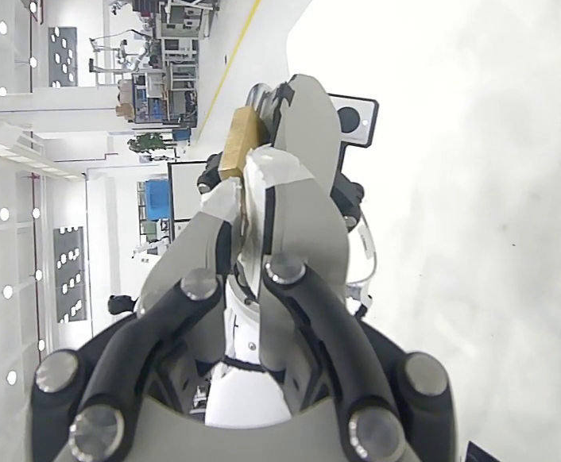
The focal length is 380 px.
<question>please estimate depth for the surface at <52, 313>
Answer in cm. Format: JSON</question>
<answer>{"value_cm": 617.8}</answer>
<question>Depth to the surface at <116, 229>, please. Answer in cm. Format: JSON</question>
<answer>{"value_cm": 619.3}</answer>
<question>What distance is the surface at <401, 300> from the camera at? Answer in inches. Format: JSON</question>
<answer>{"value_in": 20.0}</answer>
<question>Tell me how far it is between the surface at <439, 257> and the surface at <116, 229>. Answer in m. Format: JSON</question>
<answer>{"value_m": 6.424}</answer>
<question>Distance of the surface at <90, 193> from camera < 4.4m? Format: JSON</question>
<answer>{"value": false}</answer>
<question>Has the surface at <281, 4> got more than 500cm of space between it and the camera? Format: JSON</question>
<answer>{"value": false}</answer>
